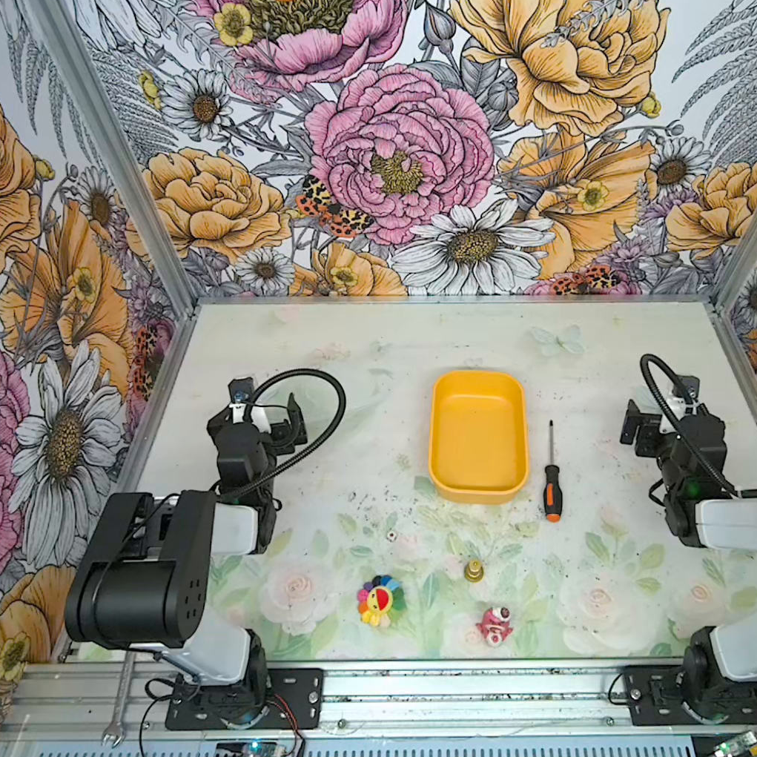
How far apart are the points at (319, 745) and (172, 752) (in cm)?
18.6
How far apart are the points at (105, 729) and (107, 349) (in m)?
0.575
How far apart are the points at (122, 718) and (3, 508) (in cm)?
31.8
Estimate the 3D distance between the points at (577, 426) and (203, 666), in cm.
71.3
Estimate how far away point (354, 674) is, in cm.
78.6
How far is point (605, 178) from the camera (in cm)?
105.6
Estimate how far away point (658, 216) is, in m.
1.120
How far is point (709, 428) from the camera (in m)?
0.740
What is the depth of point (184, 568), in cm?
46.9
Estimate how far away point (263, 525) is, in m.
0.722
